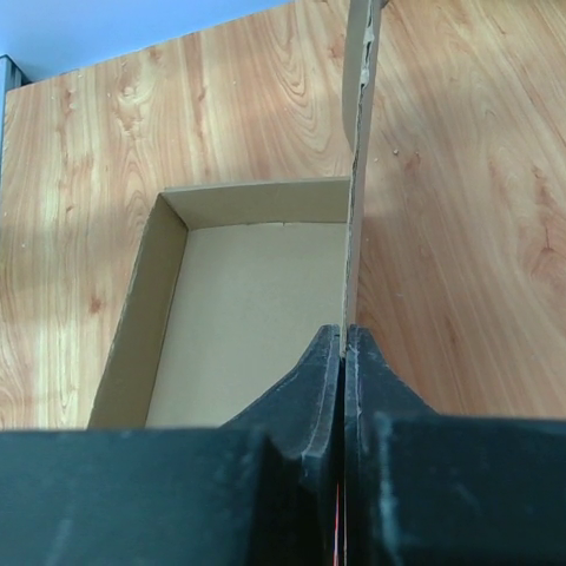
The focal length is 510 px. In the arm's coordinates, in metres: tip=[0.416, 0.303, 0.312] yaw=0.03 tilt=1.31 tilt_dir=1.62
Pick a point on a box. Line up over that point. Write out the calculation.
Box: pixel (244, 276)
Where the gripper would land: (373, 452)
Gap right in the picture ≈ -0.118 m
Gap up in the picture ≈ 0.164 m
Picture right, in the arm's axes = (cos(yaw), sin(yaw)) = (cos(0.03), sin(0.03)) = (1.000, 0.030)
Picture up, in the arm's axes = (-sin(yaw), cos(yaw)) = (-0.030, 1.000)
Move = gap right × picture right + gap up × picture up = -0.118 × (1.000, 0.030) + 0.164 × (-0.030, 1.000) = (-0.123, 0.160) m
Goal = tip + move = (0.416, 0.303) + (-0.123, 0.160) = (0.293, 0.463) m
Distance to move = √((-0.123)² + 0.160²) = 0.202 m
Already lined up (within 0.02 m)? 0.202 ≥ 0.02, so no
